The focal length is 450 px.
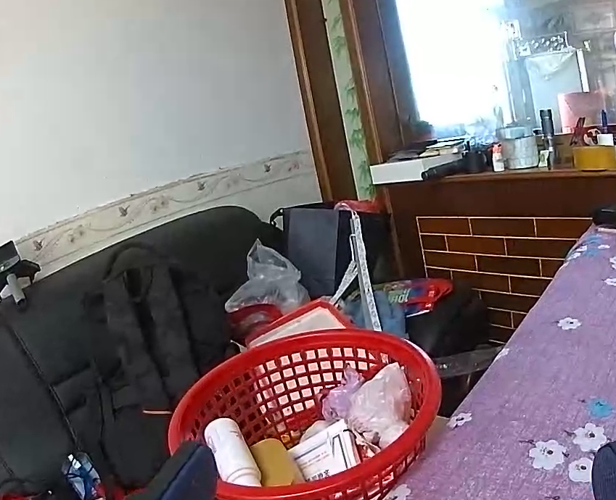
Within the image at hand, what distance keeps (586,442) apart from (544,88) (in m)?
1.13

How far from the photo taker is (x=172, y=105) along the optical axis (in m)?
1.45

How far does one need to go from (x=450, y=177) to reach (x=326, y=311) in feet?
1.65

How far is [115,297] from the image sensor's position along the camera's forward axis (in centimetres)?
84.6

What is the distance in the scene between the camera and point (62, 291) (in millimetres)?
1030

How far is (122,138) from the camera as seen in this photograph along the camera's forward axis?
4.382ft

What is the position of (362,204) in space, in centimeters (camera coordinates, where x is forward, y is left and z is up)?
(136.6, -16.4, 14.0)

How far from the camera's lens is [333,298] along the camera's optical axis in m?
1.07

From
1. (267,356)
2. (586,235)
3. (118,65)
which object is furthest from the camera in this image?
(118,65)

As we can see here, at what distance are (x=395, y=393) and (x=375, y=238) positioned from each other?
101.6 centimetres

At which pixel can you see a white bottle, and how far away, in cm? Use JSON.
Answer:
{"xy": [228, 450], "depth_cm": 31.1}

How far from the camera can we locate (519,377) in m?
0.32

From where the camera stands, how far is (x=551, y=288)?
0.47m

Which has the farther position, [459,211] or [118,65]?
[118,65]

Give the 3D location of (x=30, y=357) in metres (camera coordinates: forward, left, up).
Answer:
(0.896, 0.677, -0.218)

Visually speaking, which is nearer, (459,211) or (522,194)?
(522,194)

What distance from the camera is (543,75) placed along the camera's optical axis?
41.46 inches

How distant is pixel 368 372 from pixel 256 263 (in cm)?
83.1
